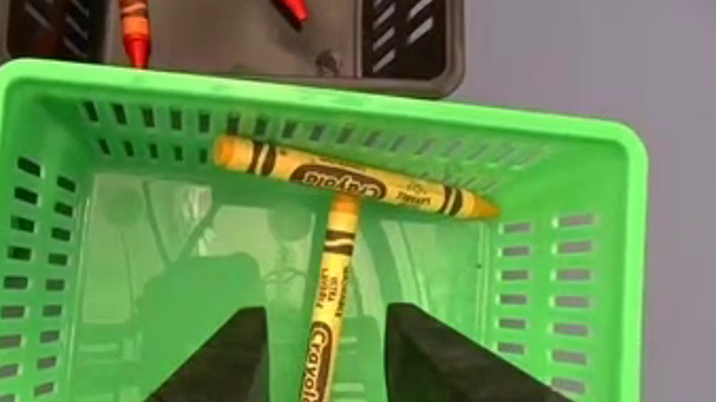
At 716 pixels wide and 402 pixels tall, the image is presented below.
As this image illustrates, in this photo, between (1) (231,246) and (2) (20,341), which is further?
(1) (231,246)

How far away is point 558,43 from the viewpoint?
238 millimetres

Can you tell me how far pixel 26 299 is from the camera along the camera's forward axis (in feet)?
0.515

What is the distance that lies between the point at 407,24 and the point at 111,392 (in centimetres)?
13.4

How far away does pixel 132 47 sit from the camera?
0.203 m

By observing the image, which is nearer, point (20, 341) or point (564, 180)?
point (20, 341)

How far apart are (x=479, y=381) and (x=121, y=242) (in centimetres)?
14.4

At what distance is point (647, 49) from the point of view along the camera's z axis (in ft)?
0.799

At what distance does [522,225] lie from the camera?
20.8 centimetres

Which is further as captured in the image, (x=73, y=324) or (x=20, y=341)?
(x=73, y=324)

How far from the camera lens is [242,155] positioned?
0.171 meters

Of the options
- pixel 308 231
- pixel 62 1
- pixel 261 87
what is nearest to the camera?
pixel 261 87

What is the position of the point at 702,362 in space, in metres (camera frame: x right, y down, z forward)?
(0.106, 0.051, 0.231)

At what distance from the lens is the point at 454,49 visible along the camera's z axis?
172 millimetres

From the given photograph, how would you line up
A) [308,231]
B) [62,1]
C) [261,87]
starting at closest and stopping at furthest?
[261,87]
[62,1]
[308,231]

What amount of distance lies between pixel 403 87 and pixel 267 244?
0.218 ft

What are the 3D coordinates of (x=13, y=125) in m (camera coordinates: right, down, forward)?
(-0.077, -0.017, 0.146)

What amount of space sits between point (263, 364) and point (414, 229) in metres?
0.131

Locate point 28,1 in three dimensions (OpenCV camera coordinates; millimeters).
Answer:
(-82, -50, 164)

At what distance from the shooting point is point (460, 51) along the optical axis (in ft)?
0.564

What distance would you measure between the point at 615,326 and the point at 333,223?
0.075 metres

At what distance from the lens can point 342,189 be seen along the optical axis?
0.619ft

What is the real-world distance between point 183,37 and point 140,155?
4.6 cm
